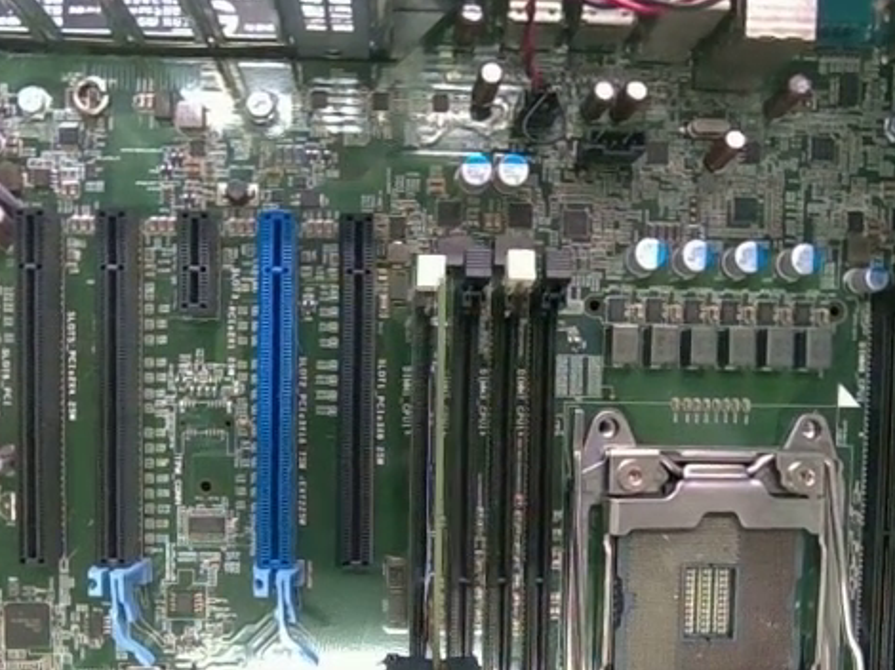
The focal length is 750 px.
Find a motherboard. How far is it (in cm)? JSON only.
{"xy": [294, 379], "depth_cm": 19.6}
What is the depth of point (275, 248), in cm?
18.9
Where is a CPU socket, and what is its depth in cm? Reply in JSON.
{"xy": [707, 623], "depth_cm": 20.2}
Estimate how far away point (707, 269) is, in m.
0.200
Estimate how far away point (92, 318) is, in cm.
19.5
